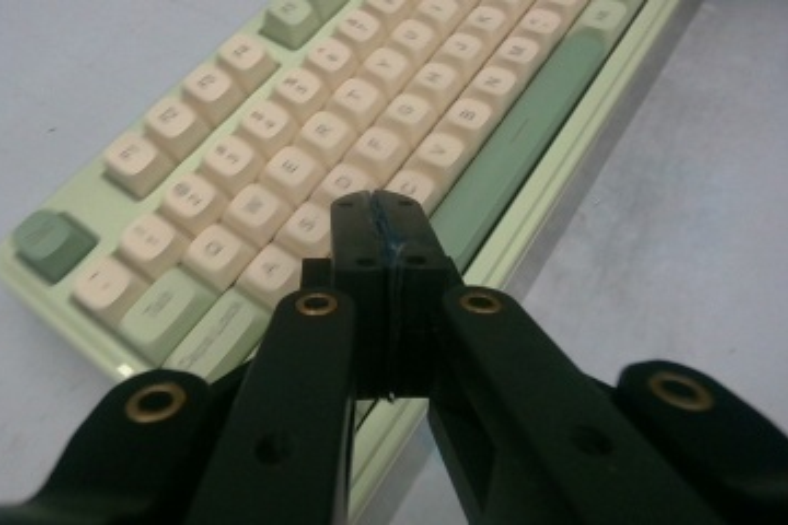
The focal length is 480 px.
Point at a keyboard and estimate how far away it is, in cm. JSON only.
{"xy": [436, 101], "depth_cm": 17.1}
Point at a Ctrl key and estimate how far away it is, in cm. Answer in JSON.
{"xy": [53, 243], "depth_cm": 14.6}
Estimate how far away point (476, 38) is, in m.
0.182
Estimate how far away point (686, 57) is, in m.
0.209
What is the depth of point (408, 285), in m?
0.086
